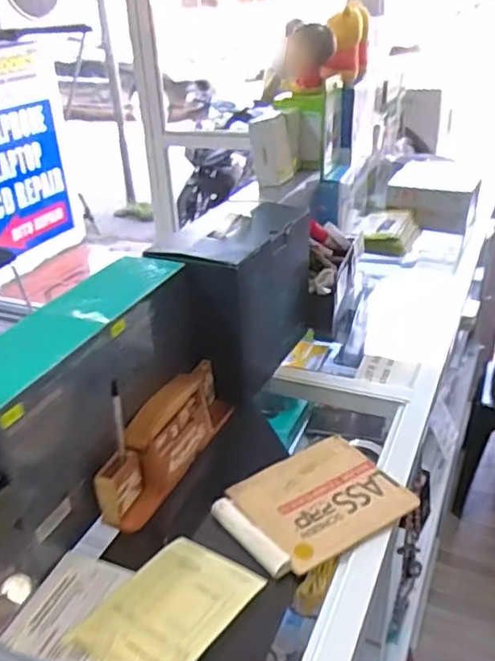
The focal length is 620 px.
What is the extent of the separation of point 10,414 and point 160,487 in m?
0.217

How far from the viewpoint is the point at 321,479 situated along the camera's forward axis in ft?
2.196

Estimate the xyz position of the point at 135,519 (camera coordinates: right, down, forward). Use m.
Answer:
(-0.116, 0.197, 0.636)

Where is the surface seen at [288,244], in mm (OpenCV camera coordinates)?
(54, -113, 823)

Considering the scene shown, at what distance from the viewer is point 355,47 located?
107.3cm

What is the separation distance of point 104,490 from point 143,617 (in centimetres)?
12.6

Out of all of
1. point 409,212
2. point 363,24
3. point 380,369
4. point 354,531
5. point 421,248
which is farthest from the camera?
point 421,248

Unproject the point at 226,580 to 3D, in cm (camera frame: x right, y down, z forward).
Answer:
(-1.9, 22.8, 55.7)

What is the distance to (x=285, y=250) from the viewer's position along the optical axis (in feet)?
2.686

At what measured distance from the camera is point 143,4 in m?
2.208

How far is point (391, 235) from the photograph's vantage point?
1.211 m

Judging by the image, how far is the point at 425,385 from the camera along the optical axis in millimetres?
832

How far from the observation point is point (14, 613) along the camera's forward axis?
533 mm

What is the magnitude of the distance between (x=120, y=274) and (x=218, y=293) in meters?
0.116

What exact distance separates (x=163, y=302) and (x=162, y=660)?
40.3 cm

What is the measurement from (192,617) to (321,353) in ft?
2.868

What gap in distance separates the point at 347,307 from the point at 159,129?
4.425ft

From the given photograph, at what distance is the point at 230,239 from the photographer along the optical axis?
2.636 ft

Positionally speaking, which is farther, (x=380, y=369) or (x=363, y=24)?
(x=363, y=24)

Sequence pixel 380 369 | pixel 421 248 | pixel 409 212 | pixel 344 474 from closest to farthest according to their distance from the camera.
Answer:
1. pixel 344 474
2. pixel 380 369
3. pixel 409 212
4. pixel 421 248

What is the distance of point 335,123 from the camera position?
3.575 feet

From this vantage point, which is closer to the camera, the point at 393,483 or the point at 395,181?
the point at 393,483

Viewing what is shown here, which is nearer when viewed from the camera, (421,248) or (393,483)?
(393,483)
